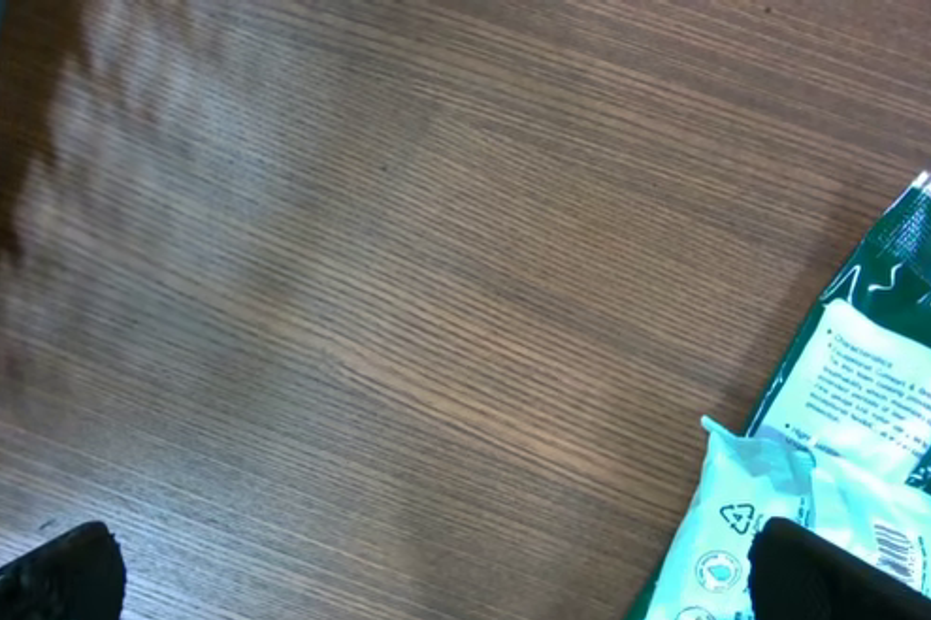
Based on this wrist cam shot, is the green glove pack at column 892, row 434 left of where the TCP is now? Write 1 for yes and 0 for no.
0
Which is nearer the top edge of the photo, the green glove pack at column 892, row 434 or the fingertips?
the green glove pack at column 892, row 434
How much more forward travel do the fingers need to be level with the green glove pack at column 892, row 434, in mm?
95 mm
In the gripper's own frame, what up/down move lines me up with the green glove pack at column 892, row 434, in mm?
43 mm down
